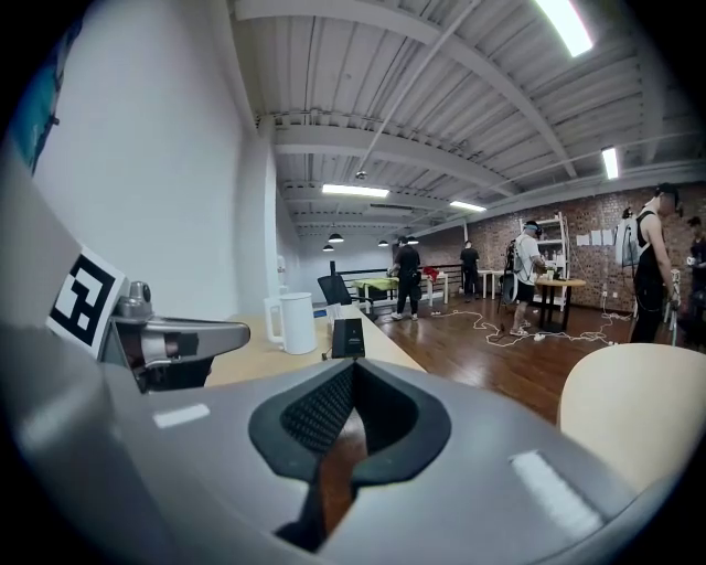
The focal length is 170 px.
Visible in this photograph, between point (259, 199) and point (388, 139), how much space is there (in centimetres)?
188.9

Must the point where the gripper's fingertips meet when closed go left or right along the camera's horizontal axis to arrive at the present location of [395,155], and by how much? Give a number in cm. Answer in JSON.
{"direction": "right", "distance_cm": 53.7}

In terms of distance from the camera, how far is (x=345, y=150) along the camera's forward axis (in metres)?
1.84

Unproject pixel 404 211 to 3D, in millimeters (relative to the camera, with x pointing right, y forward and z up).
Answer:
(1395, 4622, 1965)

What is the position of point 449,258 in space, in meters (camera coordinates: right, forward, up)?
(3.087, 5.116, 0.633)

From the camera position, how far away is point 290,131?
1.59 meters

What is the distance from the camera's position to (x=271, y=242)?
66.86 inches

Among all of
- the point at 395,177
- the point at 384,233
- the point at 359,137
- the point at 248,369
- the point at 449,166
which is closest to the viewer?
the point at 248,369

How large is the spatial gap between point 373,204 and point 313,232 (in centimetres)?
212.9

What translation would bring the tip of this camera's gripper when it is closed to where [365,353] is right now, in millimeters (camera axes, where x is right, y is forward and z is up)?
(38, 458, -220)

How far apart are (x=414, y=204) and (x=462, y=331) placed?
342.3 centimetres

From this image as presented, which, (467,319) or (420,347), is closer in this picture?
(420,347)

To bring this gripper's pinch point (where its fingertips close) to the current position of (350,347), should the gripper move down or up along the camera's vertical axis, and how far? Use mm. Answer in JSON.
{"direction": "down", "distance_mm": 188}

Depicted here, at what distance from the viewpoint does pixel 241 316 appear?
1.13 meters

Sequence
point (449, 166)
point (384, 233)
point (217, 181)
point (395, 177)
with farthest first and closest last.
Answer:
point (384, 233) > point (395, 177) > point (449, 166) > point (217, 181)

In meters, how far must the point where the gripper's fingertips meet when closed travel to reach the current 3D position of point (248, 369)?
0.57

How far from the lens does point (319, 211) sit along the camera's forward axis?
16.174 ft

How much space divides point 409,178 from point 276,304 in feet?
12.42

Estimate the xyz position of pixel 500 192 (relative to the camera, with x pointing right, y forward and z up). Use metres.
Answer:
(3.180, 2.763, 1.894)

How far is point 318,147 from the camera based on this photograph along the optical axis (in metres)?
1.73

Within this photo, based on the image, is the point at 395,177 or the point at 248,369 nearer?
the point at 248,369

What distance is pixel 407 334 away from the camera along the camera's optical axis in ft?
7.78

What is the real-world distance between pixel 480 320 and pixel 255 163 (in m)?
3.92

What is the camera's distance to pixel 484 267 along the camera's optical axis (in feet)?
13.95

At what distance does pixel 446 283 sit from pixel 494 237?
214.0cm

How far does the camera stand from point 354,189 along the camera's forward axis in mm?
2568

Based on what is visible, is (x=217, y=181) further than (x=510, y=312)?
No
